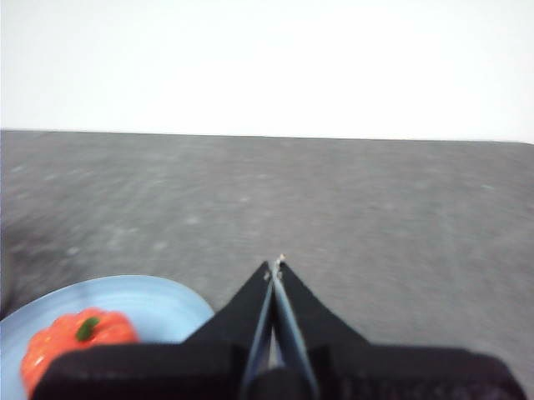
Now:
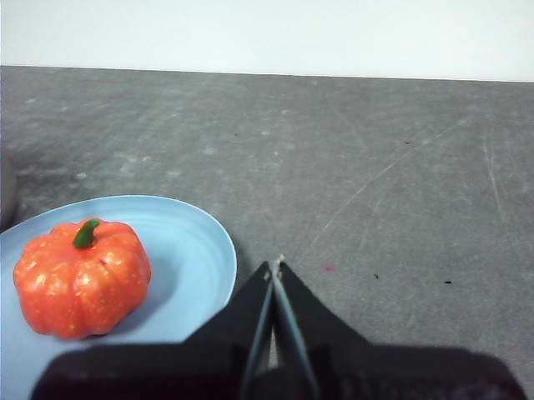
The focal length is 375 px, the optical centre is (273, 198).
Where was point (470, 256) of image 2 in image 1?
[429, 323]
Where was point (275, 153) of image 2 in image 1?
[254, 221]
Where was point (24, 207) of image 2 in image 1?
[20, 286]
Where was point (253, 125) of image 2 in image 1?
[232, 191]
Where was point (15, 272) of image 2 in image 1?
[22, 367]
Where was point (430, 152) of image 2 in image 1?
[393, 217]
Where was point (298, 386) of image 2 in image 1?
on the gripper
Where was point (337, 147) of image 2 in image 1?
[310, 214]
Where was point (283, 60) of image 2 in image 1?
[258, 123]
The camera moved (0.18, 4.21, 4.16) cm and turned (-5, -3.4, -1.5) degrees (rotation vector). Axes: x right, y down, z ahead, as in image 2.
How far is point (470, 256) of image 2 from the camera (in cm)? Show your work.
In image 1: (429, 323)
Lens distortion: small
With the camera's turn undone = (429, 323) rotated by (5, 3.4, 1.5) degrees = (448, 295)
Shift in y = 295 - 256 = 39 px
Pixels from centre = 295 - 198 = 97 px
Depth = (focal length · move down - pixels from centre · move ahead) / shift = (375 · 4.21 - 97 · 4.16) / 39 = (1578.75 - 403.52) / 39 = 1175.23 / 39 = 30.1 cm
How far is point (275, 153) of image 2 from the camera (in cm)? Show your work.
In image 1: (254, 221)
Lens distortion: small
With the camera's turn undone = (254, 221) rotated by (5, 3.4, 1.5) degrees = (276, 188)
Shift in y = 188 - 153 = 35 px
Pixels from centre = 188 - 198 = -10 px
Depth = (focal length · move down - pixels from centre · move ahead) / shift = (375 · 4.21 - (-10) · 4.16) / 35 = (1578.75 - (-41.6)) / 35 = 1620.35 / 35 = 46.3 cm
